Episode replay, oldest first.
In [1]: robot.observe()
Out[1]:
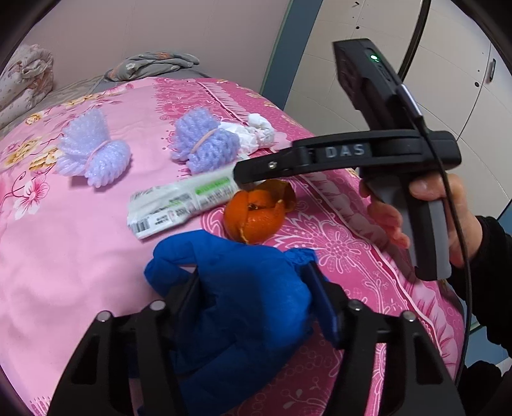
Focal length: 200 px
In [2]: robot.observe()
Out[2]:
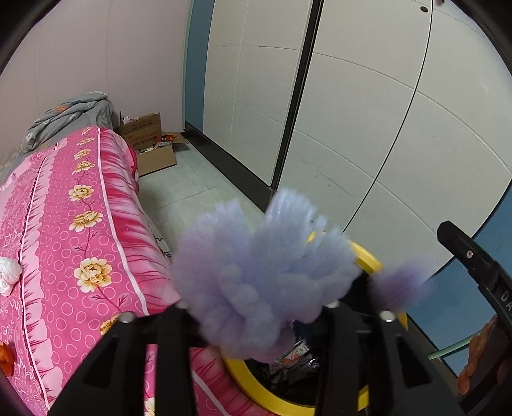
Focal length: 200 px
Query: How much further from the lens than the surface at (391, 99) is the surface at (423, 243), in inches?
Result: 2.6
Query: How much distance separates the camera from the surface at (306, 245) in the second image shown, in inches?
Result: 3.0
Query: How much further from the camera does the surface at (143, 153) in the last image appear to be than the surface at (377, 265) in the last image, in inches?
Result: 33.0
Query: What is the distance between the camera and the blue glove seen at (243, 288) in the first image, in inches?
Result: 3.6
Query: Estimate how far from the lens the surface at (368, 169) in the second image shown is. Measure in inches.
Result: 20.7
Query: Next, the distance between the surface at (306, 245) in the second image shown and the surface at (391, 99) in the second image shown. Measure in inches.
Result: 22.2
